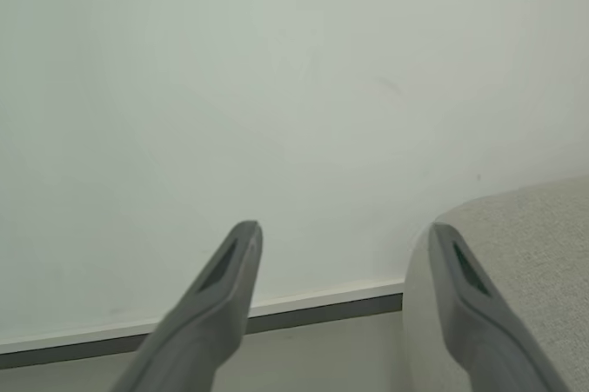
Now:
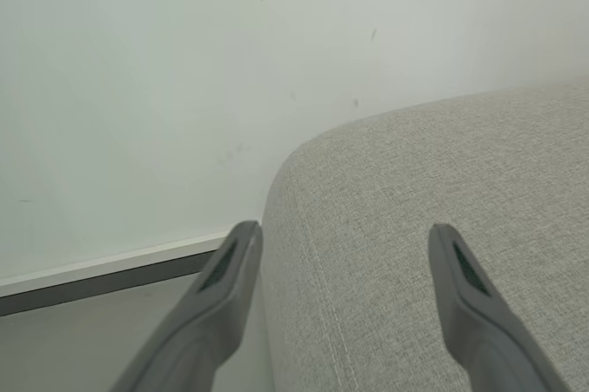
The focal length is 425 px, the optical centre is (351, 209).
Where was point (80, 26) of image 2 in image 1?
[267, 122]
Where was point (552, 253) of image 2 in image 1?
out of view
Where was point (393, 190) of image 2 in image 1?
[530, 255]
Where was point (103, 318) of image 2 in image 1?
[252, 354]
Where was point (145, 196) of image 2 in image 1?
[296, 252]
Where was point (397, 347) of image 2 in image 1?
hidden
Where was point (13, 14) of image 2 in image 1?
[223, 114]
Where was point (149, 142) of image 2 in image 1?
[305, 209]
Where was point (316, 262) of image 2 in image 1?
hidden
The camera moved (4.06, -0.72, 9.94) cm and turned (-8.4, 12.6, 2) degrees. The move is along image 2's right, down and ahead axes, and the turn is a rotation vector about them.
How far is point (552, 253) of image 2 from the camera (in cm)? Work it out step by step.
Match in image 1: out of view, so can't triangulate
Depth ≈ 21.1 cm
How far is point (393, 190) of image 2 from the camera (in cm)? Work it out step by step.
Match in image 1: (530, 255)
Lens distortion: small
Without the rotation = (530, 255) rotated by (8.4, -12.6, -2) degrees = (428, 187)
Parallax in x = 428 − 393 = 35 px
Pixels from centre = 428 − 351 = 77 px
Depth = (focal length × move right − pixels from centre × move ahead) ÷ parallax = (425 × 4.06 − 77 × 9.94) ÷ 35 = (1725.5 − 765.38) ÷ 35 = 960.12 ÷ 35 = 27.4 cm
